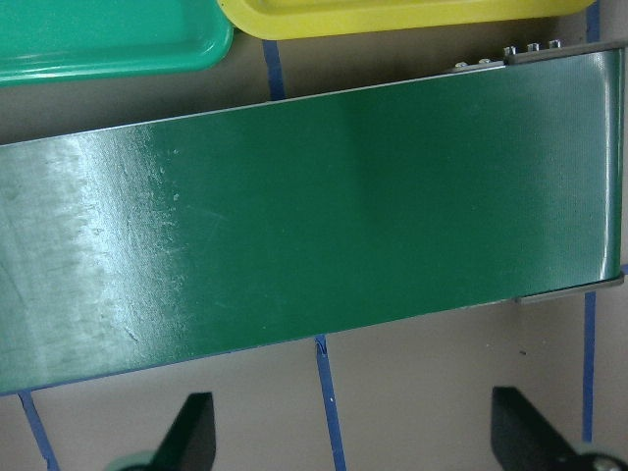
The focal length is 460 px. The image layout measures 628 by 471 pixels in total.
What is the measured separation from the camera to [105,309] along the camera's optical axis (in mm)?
285

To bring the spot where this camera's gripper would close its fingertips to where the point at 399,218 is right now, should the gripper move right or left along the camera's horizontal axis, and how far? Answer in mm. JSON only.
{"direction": "right", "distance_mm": 41}

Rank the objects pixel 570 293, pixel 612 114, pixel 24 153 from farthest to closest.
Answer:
1. pixel 570 293
2. pixel 612 114
3. pixel 24 153

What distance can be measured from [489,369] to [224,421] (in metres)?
0.23

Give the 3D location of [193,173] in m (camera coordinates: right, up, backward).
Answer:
(-0.072, 0.037, -0.268)

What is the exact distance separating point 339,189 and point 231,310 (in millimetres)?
103

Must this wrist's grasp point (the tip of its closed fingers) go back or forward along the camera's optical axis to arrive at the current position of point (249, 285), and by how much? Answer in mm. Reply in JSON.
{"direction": "forward", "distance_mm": 129}

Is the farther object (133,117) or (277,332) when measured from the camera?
(133,117)

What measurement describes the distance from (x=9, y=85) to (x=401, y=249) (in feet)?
0.88

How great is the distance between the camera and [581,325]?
1.309ft

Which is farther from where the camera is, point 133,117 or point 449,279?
point 133,117

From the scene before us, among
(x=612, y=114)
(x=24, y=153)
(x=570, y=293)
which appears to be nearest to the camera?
(x=24, y=153)

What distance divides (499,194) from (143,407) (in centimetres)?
32.4

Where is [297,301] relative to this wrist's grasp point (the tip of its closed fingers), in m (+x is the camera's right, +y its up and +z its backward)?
(-0.024, 0.015, -0.135)

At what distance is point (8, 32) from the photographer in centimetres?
29.7

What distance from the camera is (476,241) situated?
29.5cm

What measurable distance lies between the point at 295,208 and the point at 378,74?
124 mm

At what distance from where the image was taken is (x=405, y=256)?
29.3 centimetres

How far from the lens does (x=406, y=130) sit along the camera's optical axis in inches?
10.72

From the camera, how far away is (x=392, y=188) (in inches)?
11.06

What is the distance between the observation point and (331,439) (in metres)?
0.41

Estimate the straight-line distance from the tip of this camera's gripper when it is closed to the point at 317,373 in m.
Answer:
0.23

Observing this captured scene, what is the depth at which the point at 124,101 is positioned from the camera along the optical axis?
0.32 metres

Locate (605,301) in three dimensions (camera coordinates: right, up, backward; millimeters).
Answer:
(252, -57, -395)

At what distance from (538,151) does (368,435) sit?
0.28 m

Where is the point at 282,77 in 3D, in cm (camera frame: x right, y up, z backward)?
(-2.4, 11.2, -32.2)

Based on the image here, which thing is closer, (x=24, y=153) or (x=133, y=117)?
(x=24, y=153)
